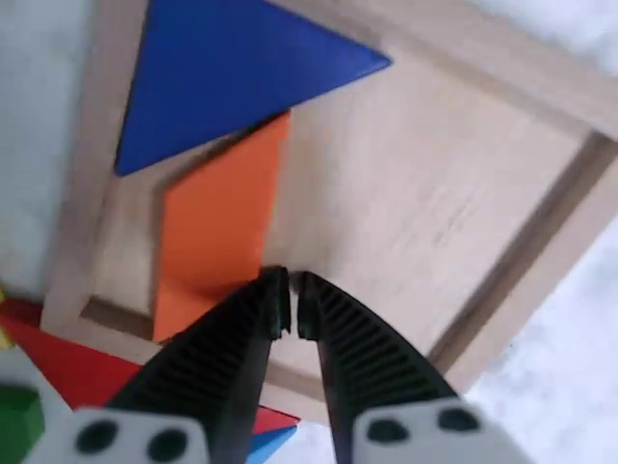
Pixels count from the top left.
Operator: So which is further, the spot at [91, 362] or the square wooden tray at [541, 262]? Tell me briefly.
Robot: Probably the spot at [91, 362].
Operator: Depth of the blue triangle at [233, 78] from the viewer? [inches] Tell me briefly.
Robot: Around 3.9 in.
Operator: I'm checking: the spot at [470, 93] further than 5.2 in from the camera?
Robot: no
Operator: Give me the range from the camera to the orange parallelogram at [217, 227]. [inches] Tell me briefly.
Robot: Its depth is about 4.6 in.
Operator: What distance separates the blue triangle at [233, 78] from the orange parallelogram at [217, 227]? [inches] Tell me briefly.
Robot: They're about 1.5 in apart.
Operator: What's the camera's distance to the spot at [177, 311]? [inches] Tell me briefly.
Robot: Roughly 5.1 in from the viewpoint.
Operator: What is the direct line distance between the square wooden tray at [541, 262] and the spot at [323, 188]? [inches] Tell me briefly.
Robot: I get 2.4 in.
